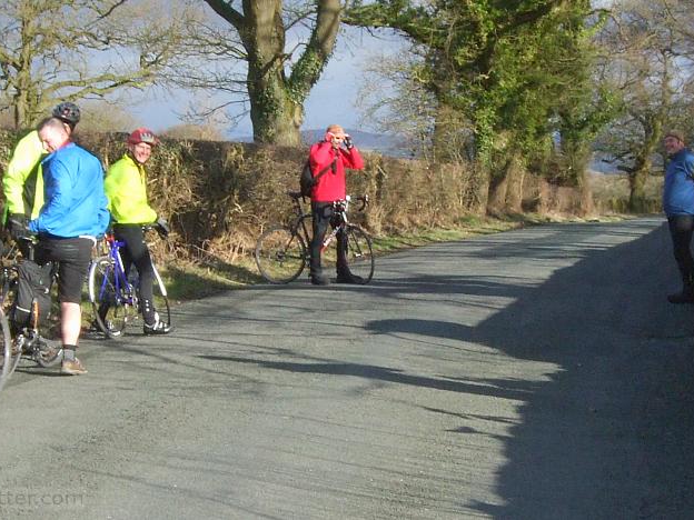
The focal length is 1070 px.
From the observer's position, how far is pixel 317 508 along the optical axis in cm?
525

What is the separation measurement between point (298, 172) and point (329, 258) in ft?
4.91

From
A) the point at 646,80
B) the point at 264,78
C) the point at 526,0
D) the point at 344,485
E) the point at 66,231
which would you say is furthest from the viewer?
the point at 646,80

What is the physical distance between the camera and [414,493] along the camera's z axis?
18.1 ft

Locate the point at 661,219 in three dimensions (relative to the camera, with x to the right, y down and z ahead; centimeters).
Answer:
(1334, -172, 4528)

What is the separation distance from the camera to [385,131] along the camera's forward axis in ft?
111

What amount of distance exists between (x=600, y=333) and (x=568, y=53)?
26.1 metres

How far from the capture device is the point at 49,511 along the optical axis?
5182 millimetres

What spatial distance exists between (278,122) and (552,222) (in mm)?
16368

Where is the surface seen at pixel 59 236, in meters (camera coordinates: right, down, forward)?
(-2.17, -0.18, 8.15)

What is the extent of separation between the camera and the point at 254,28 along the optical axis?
903 inches

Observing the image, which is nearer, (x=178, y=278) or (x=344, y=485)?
(x=344, y=485)

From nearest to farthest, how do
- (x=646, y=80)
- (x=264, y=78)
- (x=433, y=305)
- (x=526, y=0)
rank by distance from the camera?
(x=433, y=305) < (x=264, y=78) < (x=526, y=0) < (x=646, y=80)

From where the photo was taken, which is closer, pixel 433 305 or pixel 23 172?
pixel 23 172

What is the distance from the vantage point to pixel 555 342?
32.2 feet

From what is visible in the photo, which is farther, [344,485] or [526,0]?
[526,0]

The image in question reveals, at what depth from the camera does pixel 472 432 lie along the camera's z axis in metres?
6.72

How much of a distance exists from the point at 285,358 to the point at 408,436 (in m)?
2.52

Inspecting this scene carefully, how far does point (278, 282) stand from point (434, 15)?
17.8 meters

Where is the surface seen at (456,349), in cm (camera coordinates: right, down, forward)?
(97, 79, 944)

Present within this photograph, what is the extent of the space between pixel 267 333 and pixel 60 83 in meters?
21.9

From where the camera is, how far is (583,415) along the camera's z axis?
721 cm

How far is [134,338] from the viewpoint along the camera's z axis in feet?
32.9
